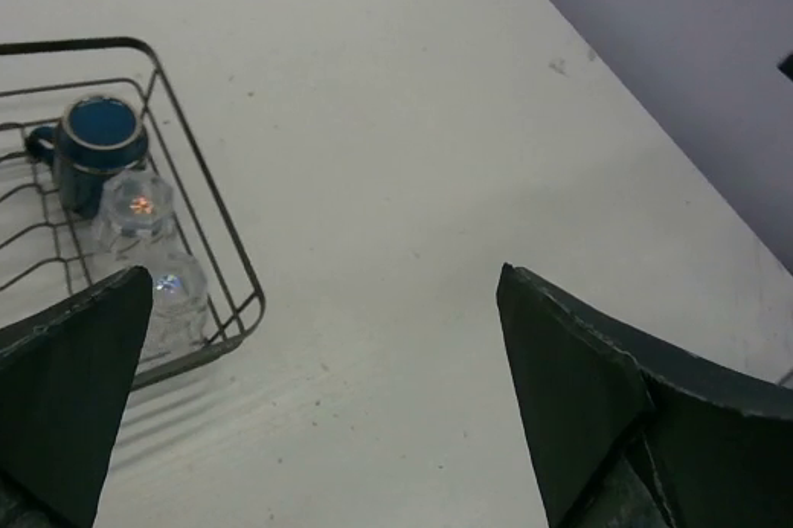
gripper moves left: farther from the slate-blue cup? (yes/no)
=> No
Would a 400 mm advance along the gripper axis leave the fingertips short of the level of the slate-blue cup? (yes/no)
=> No
